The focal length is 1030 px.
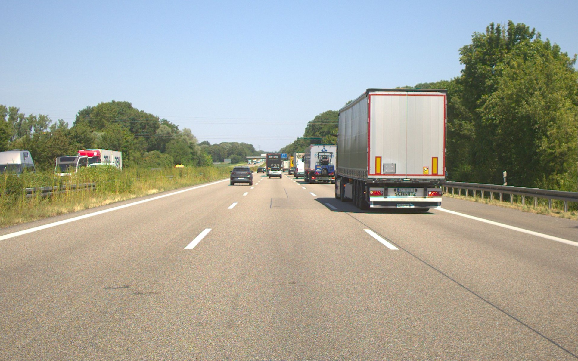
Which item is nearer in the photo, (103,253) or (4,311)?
(4,311)

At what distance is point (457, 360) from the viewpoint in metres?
8.23

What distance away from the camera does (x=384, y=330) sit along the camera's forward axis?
9.67 meters

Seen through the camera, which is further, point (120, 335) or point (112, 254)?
point (112, 254)

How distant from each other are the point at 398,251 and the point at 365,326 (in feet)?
27.7

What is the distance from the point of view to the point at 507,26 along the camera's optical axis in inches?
2407

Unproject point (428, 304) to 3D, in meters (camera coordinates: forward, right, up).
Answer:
(11.41, 1.57, -1.40)

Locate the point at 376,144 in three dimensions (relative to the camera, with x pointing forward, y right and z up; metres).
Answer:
(32.04, 2.77, 1.01)

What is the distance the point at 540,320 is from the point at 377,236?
11653 millimetres

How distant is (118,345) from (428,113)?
954 inches

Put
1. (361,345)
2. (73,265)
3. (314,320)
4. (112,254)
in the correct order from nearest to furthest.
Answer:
(361,345) < (314,320) < (73,265) < (112,254)

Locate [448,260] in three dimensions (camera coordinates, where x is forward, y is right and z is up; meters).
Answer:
(16.83, 2.64, -1.35)

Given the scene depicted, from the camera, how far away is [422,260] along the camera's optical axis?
1678 cm

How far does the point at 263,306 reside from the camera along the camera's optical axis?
1111 centimetres

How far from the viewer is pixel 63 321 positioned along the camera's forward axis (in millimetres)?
9960

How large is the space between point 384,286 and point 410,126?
19.4m

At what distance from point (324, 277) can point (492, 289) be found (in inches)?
93.2

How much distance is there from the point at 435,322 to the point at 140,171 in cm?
4648

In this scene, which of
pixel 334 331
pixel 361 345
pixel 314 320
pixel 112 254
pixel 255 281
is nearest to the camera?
pixel 361 345

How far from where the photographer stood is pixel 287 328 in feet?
32.2

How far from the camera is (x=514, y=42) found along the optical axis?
201 feet

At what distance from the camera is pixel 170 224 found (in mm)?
25886
